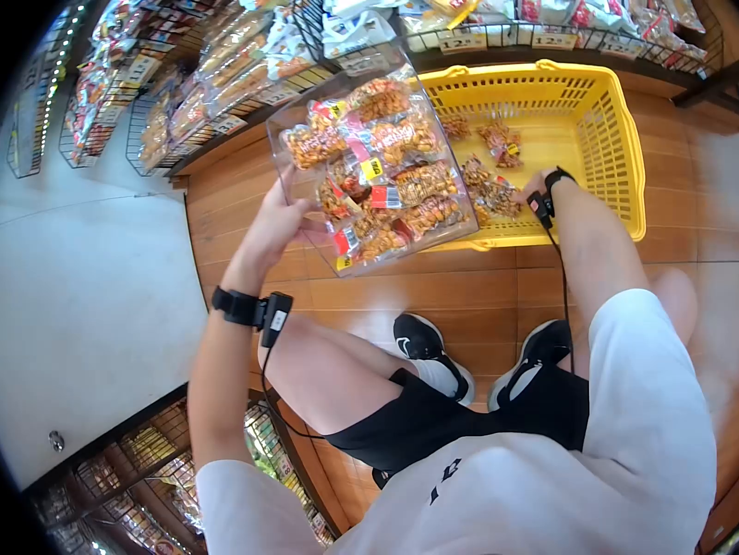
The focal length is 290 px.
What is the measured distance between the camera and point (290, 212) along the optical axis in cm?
33.2

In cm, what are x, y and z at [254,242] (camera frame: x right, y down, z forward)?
(-13.3, -4.0, 30.6)

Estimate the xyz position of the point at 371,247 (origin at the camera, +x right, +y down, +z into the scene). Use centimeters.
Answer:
(0.2, -4.2, 39.5)

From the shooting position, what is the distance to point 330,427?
1.350 feet

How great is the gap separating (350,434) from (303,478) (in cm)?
96.7

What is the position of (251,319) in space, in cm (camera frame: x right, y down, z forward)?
(-14.2, 4.9, 31.6)

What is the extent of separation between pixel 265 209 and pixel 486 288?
55.9 cm

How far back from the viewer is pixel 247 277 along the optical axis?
12.10 inches

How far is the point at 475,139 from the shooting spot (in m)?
0.598

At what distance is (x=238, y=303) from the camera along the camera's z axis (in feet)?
0.994

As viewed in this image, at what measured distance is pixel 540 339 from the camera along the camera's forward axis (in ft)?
2.010

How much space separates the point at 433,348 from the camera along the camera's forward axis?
68.8 cm

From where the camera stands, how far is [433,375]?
61.0cm

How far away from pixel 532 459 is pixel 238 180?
1.194 m

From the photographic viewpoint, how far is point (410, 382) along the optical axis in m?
0.468

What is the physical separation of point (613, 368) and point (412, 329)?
22.90 inches

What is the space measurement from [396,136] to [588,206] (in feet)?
0.810
